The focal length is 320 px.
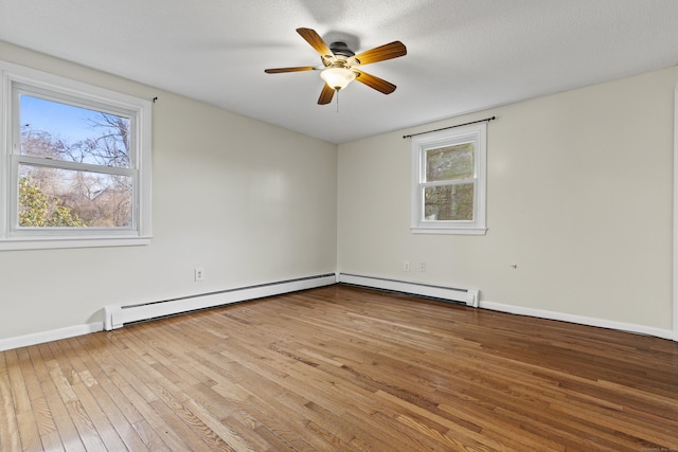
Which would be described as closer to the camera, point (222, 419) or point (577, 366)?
point (222, 419)

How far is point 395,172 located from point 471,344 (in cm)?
274

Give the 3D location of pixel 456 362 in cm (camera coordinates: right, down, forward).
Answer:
(85, 99, 230)

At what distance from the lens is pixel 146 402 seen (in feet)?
5.76

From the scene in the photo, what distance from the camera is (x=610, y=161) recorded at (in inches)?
120

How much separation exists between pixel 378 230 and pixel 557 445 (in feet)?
11.9

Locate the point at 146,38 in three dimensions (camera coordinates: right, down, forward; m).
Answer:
(-1.47, -1.43, 2.42)

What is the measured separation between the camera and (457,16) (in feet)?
7.02

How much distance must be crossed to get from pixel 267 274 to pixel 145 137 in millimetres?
2209

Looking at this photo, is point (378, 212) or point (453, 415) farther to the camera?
point (378, 212)

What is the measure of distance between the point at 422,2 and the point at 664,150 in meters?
2.59

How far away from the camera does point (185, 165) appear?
3578 millimetres

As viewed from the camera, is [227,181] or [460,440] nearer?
[460,440]

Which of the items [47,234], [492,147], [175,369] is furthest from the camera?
[492,147]

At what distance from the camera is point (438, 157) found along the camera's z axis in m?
4.39

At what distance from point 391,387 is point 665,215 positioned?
2920 millimetres

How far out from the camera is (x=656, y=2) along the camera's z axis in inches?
77.8

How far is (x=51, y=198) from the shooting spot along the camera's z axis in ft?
9.10

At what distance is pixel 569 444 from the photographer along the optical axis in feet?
4.70

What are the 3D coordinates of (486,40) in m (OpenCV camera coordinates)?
(1.13, -1.41, 2.42)

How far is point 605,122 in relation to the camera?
308 centimetres

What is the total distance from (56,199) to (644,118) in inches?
210

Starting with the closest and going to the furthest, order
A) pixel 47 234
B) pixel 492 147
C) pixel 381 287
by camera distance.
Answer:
pixel 47 234 → pixel 492 147 → pixel 381 287
